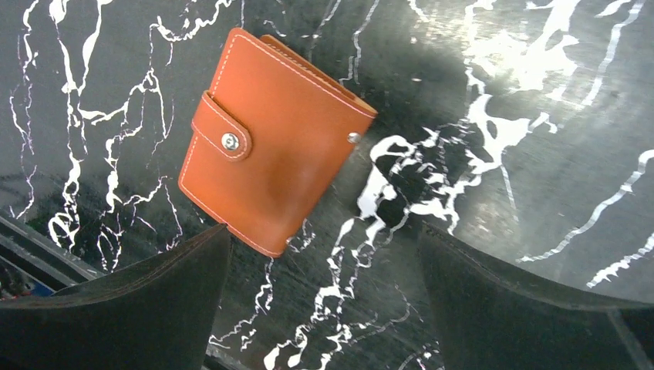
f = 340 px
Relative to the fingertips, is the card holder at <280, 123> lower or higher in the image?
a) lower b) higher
b
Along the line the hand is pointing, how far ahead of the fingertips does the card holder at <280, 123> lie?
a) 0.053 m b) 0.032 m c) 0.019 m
a
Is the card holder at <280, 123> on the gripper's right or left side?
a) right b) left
b
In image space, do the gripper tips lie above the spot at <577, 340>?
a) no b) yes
b
